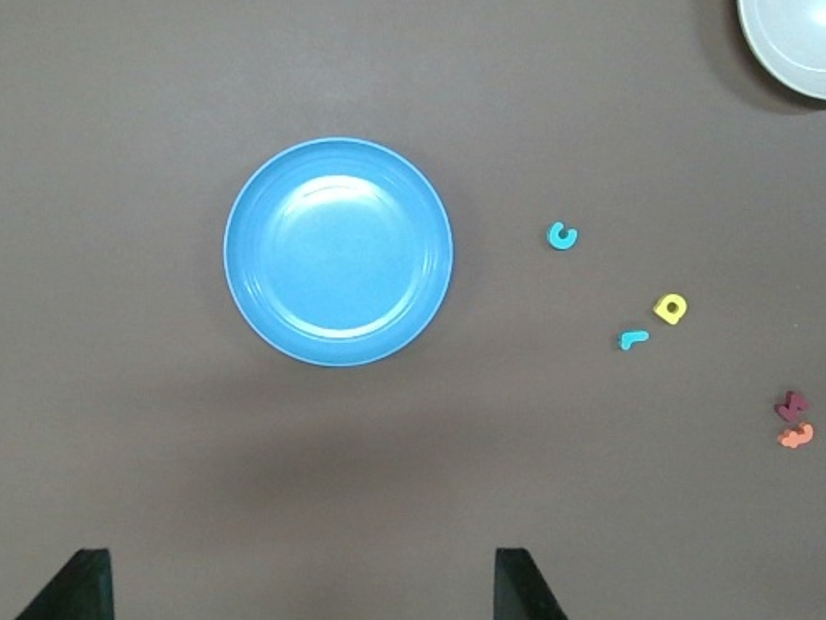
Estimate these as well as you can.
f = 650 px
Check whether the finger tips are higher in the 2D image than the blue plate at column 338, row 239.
No.
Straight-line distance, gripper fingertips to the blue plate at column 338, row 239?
Estimated at 0.432 m.
